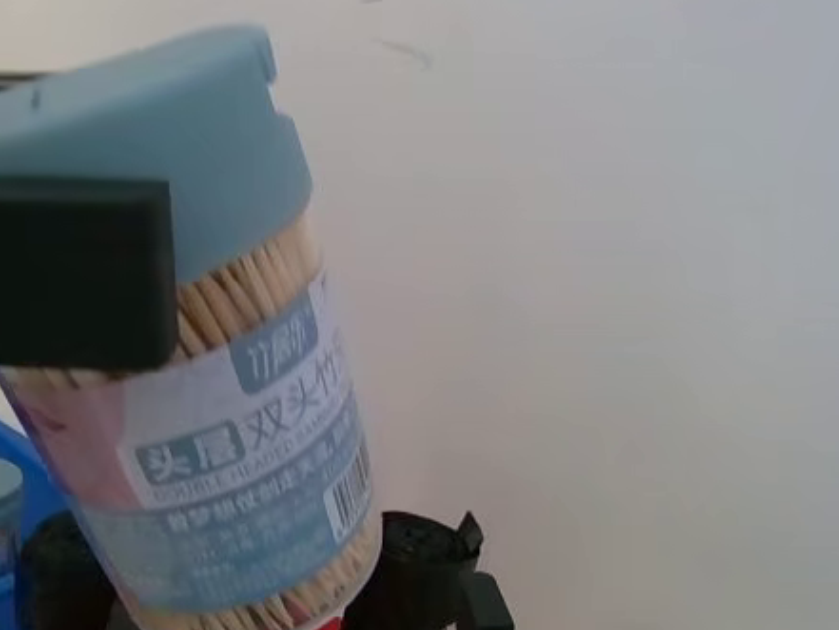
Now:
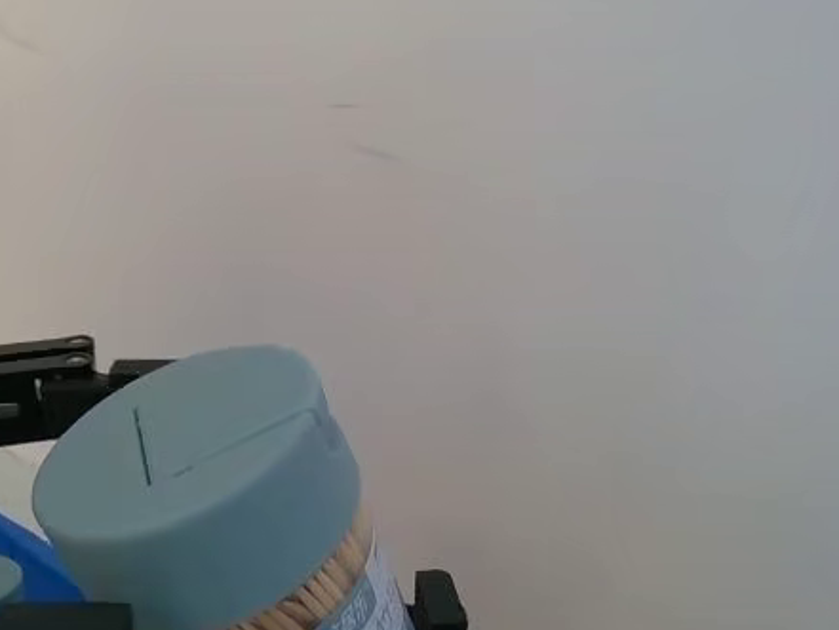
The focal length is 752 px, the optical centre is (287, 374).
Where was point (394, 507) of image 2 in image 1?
[409, 429]
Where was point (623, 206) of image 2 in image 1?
[678, 108]
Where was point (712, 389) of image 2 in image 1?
[758, 307]
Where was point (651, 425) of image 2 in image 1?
[689, 345]
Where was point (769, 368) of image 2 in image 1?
[823, 284]
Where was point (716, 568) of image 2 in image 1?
[745, 497]
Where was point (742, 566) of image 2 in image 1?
[774, 495]
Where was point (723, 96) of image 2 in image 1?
out of view
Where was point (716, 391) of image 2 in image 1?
[762, 309]
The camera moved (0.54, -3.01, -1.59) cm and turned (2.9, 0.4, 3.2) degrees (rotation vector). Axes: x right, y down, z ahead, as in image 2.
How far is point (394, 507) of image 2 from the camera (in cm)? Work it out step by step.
Match in image 1: (409, 429)
Lens distortion: small
With the camera's turn undone = (409, 429) rotated by (-2.9, -0.4, -3.2) degrees = (408, 461)
Parallax in y = 461 - 507 = -46 px
Pixels from centre = 461 - 374 = 87 px
Depth = (focal length · move down - pixels from centre · move ahead) / parallax = (752 · (-3.01) - 87 · (-1.59)) / (-46) = (-2263.52 - (-138.33)) / (-46) = -2125.19 / (-46) = 46.2 cm
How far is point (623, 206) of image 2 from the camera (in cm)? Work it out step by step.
Match in image 1: (678, 108)
Lens distortion: small
With the camera's turn undone = (678, 108) rotated by (-2.9, -0.4, -3.2) degrees = (651, 130)
Parallax in y = 130 - 206 = -76 px
Pixels from centre = 130 - 374 = -244 px
Depth = (focal length · move down - pixels from centre · move ahead) / parallax = (752 · (-3.01) - (-244) · (-1.59)) / (-76) = (-2263.52 - 387.96) / (-76) = -2651.48 / (-76) = 34.9 cm
